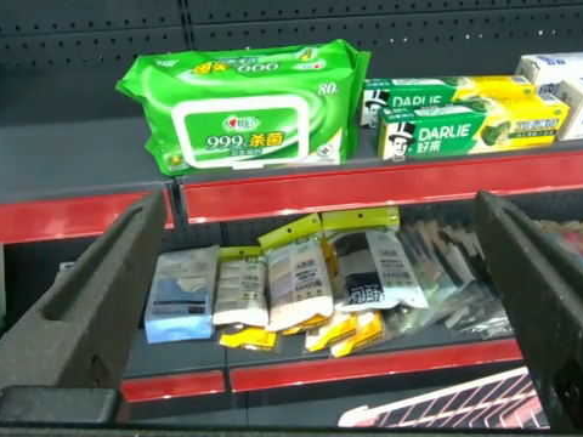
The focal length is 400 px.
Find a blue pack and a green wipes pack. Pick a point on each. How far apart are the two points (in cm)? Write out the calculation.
Blue pack: pixel (179, 310), depth: about 76.1 cm
Green wipes pack: pixel (248, 108), depth: about 35.2 cm
Offset in the image plane: about 32.1 cm
Depth offset = 76.1 - 35.2 = 40.9 cm
Straight-line distance = sqrt(offset in the image plane^2 + depth offset^2) = sqrt(32.1^2 + 40.9^2) = 52.0 cm
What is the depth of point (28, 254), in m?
0.85
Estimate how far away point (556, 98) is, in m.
0.46
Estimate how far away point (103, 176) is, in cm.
41.8
